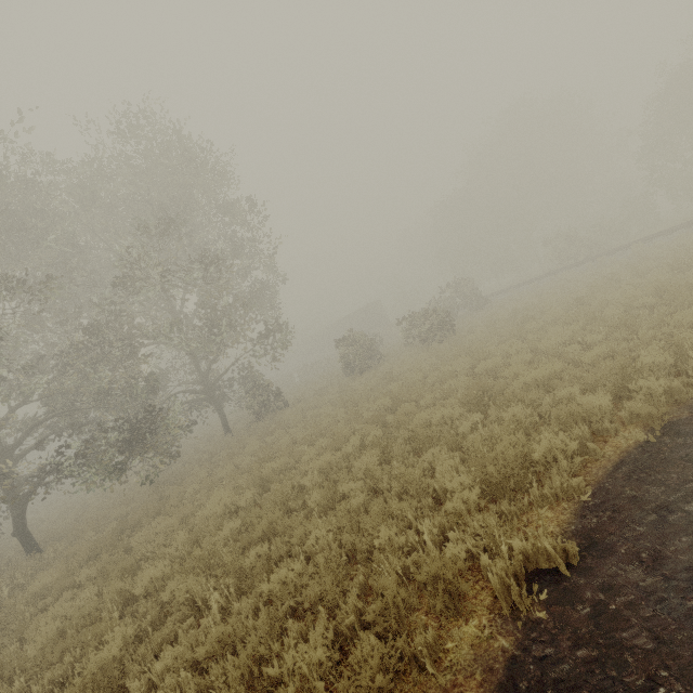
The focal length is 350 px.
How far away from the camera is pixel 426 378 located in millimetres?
14039

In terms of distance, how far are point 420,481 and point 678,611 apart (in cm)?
347

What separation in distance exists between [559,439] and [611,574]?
74.5 inches

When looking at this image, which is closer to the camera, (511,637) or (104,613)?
(511,637)

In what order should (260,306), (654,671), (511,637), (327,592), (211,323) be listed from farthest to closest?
1. (260,306)
2. (211,323)
3. (327,592)
4. (511,637)
5. (654,671)

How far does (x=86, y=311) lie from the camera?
59.1 ft

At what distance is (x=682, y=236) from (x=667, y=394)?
1904cm

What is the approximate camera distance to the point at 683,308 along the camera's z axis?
28.2ft

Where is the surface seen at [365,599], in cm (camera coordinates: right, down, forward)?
(24, 326, 446)

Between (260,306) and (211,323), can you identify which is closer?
(211,323)

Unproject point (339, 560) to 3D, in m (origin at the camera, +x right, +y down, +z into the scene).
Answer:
(-0.10, 3.18, 5.16)

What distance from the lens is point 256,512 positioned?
23.9 feet

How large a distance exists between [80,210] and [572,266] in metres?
30.7

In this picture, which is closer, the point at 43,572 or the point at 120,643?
the point at 120,643

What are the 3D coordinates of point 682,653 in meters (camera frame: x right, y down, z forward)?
(2.55, 2.33, 2.63)

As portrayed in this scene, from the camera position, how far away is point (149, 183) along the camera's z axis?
57.1 ft

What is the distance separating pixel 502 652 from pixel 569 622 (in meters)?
0.67

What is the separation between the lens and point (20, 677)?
5.74 m

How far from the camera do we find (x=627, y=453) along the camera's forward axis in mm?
4988

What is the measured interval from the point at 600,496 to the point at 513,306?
57.9ft

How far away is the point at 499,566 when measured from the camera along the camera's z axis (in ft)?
11.8

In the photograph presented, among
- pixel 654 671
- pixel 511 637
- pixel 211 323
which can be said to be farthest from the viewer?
pixel 211 323
